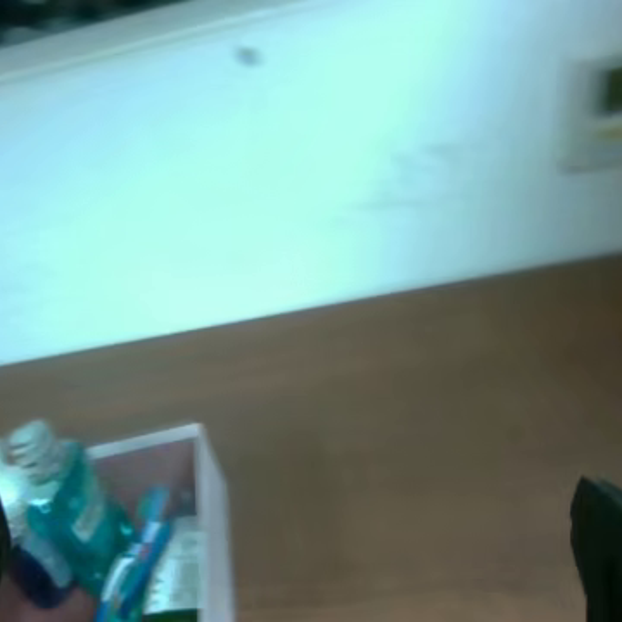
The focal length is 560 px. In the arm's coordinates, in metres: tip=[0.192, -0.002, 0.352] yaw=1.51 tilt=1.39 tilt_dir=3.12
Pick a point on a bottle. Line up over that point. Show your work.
Bottle: at (75, 517)
Where the gripper would land: below the picture
Offset right in the picture ≈ -0.214 m
Offset up in the picture ≈ 0.209 m
Picture right, in the arm's axes = (cos(yaw), sin(yaw)) = (cos(1.51), sin(1.51)) = (0.061, 0.998)
Picture up, in the arm's axes = (-sin(yaw), cos(yaw)) = (-0.998, 0.061)
Move = offset right × picture right + offset up × picture up = -0.214 × (0.061, 0.998) + 0.209 × (-0.998, 0.061) = (-0.222, -0.201) m
New position = tip + move = (0.192, -0.002) + (-0.222, -0.201) = (-0.030, -0.203) m
Length of the move = √((-0.222)² + (-0.201)²) = 0.299 m
Lined up before the move (within 0.02 m)? 0.299 ≥ 0.02, so no
